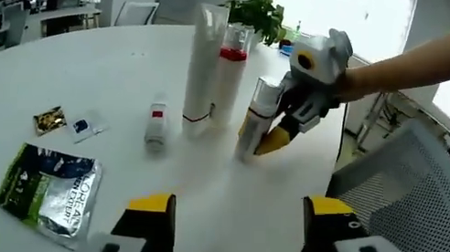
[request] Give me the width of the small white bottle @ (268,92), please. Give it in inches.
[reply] ~1.3 in
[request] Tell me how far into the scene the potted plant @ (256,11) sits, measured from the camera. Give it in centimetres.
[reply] ~87.7 cm
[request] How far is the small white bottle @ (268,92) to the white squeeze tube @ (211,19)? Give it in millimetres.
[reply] ~107 mm
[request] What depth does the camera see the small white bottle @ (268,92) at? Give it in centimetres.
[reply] ~21.0 cm
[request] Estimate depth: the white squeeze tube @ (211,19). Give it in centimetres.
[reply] ~20.4 cm
